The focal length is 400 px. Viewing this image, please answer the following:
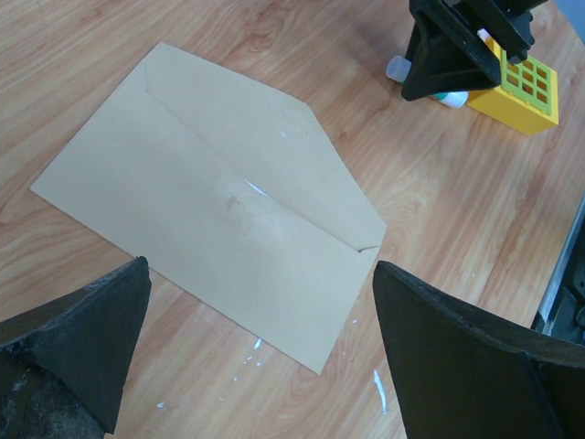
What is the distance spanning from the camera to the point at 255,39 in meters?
0.31

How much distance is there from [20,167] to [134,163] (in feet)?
0.21

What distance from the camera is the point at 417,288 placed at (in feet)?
0.38

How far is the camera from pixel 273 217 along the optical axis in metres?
0.28

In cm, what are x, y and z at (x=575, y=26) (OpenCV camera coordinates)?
(42.0, -28.7, 61.6)

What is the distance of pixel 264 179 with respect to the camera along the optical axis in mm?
282

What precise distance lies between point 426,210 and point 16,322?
1.074 ft

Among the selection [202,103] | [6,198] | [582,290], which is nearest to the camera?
[6,198]

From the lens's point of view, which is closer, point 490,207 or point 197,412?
point 197,412

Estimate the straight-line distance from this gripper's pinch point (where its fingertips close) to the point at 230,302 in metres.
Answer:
0.12

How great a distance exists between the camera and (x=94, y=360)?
0.316 ft

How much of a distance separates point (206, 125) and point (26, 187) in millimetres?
117

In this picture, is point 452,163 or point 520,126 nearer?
point 452,163

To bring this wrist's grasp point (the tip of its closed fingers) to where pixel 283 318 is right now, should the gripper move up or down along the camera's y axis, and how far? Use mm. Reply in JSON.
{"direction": "down", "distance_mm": 49}

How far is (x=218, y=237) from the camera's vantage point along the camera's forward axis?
25.8cm

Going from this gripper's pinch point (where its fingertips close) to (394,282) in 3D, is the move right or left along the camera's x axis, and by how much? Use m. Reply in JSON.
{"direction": "right", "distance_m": 0.045}

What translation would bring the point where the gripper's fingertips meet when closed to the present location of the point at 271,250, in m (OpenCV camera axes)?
(-0.003, 0.002, 0.124)

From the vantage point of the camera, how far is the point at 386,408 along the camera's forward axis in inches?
11.70

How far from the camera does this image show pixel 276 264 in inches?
10.75

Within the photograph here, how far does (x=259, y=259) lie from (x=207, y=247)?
0.04 m

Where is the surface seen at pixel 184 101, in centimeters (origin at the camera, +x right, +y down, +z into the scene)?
(-7.4, -8.0, 26.5)

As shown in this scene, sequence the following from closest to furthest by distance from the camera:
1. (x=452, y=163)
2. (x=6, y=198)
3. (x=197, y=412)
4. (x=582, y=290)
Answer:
(x=6, y=198), (x=197, y=412), (x=452, y=163), (x=582, y=290)

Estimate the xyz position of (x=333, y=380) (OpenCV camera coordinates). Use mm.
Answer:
(28, 114, 281)

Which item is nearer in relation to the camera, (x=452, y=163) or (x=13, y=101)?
(x=13, y=101)

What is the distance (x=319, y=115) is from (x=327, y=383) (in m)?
0.20

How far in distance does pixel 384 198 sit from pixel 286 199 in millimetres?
93

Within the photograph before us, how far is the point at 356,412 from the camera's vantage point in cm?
28.5
